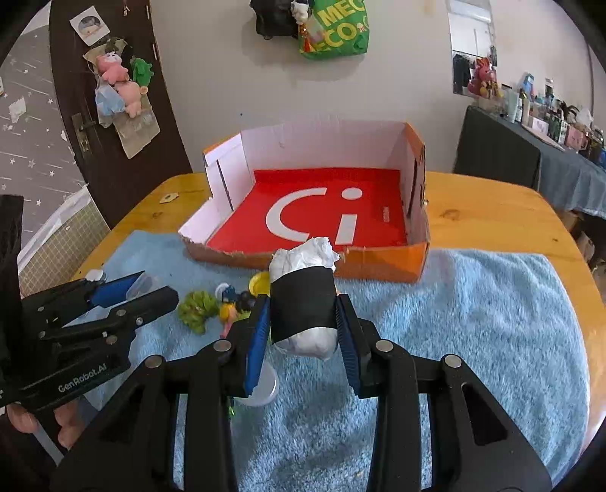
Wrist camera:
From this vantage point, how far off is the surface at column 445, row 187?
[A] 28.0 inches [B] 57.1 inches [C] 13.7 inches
[C] 13.7 inches
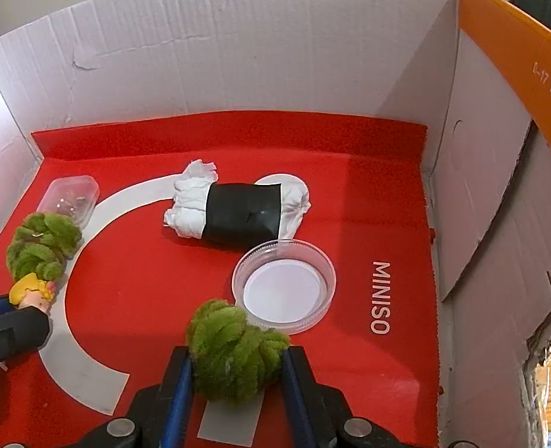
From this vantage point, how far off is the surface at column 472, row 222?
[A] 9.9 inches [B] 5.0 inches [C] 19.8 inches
[B] 5.0 inches
